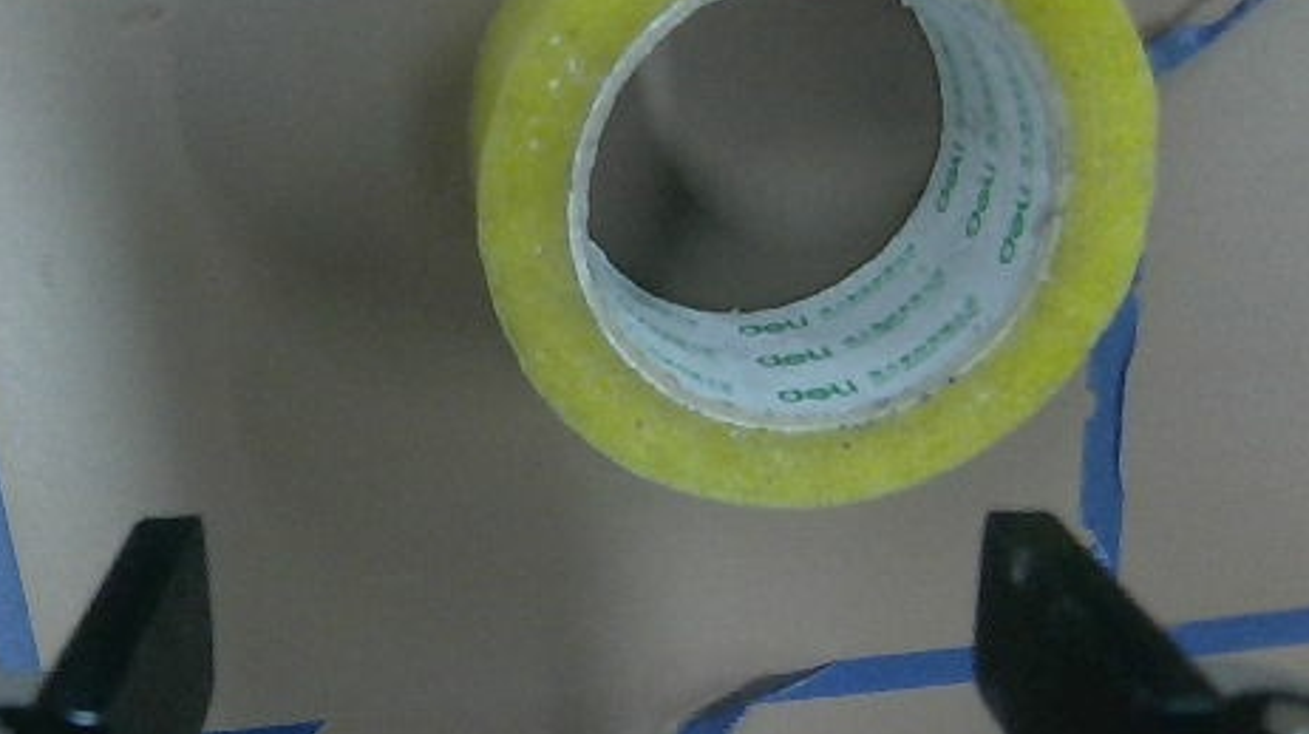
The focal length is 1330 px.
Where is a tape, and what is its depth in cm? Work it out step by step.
Pixel: (828, 398)
Edge pixels: (477, 158), (1151, 190)
Size in pixels = √((1151 - 477)² + (190 - 158)²) = 675 px
Real size ≈ 11.1 cm
Depth = focal length · real size / size in pixels = 1330 · 11.1 / 675 = 21.9 cm
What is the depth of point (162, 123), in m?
0.253
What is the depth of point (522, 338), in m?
0.218
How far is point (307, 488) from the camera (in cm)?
27.9
